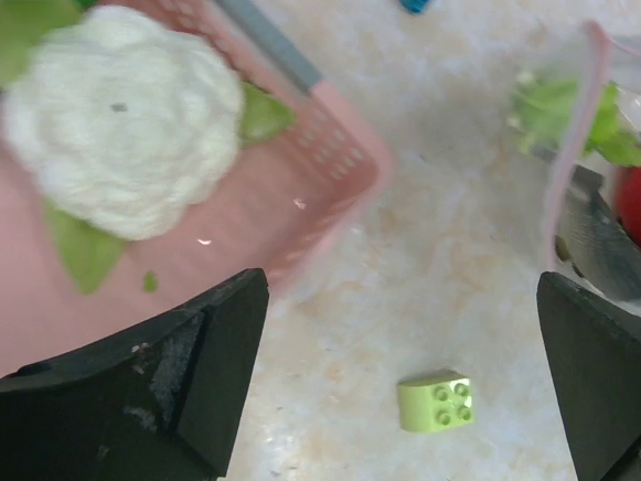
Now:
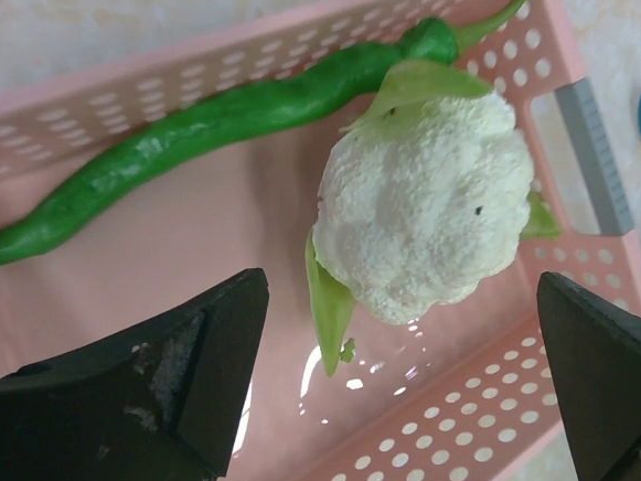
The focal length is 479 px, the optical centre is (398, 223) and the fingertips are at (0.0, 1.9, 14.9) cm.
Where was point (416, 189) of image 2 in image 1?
[56, 108]
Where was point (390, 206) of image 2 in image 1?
[45, 132]
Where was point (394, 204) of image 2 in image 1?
[46, 128]
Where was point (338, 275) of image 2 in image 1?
[69, 212]
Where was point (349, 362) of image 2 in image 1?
[154, 294]
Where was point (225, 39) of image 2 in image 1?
out of view
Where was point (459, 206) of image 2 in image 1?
[100, 110]
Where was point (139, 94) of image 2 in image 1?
out of view
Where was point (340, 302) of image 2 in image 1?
[101, 239]
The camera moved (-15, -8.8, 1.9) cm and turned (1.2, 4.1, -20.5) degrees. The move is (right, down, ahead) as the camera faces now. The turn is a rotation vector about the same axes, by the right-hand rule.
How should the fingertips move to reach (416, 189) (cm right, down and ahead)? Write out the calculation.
In image 1: (56, 108)
Lens distortion: small
With the camera's turn undone = (56, 108) rotated by (-1.2, -4.1, 20.5) degrees = (70, -11)
Disparity in x = 70 − 416 = -346 px
Pixels from centre = 70 − 398 = -328 px
Depth = (focal length × move right − pixels from centre × move ahead) ÷ disparity = (479 × (-15) − (-328) × 1.9) ÷ (-346) = (-7185 − (-623.2)) ÷ (-346) = -6561.8 ÷ (-346) = 19.0 cm
Right of the camera = (x − centre x) × depth ÷ focal length = (416 − 398) × 19.0 ÷ 479 = 0.7 cm
Down from the camera = (y − centre y) × depth ÷ focal length = (189 − 223) × 19.0 ÷ 479 = -1.3 cm
From the fingertips = (right, down, depth) − fingertips = (0.7, -1.3, 19.0) − (0.0, 1.9, 14.9) = (0.7, -3.2, 4.1) cm
Between the fingers? no
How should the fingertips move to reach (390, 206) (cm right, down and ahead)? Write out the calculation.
In image 1: (45, 132)
Lens distortion: small
With the camera's turn undone = (45, 132) rotated by (-1.2, -4.1, 20.5) degrees = (49, 8)
Disparity in x = 49 − 390 = -341 px
Pixels from centre = 49 − 398 = -349 px
Depth = (focal length × move right − pixels from centre × move ahead) ÷ disparity = (479 × (-15) − (-349) × 1.9) ÷ (-341) = (-7185 − (-663.1)) ÷ (-341) = -6521.9 ÷ (-341) = 19.1 cm
Right of the camera = (x − centre x) × depth ÷ focal length = (390 − 398) × 19.1 ÷ 479 = -0.3 cm
Down from the camera = (y − centre y) × depth ÷ focal length = (206 − 223) × 19.1 ÷ 479 = -0.7 cm
From the fingertips = (right, down, depth) − fingertips = (-0.3, -0.7, 19.1) − (0.0, 1.9, 14.9) = (-0.3, -2.6, 4.2) cm
Between the fingers? no
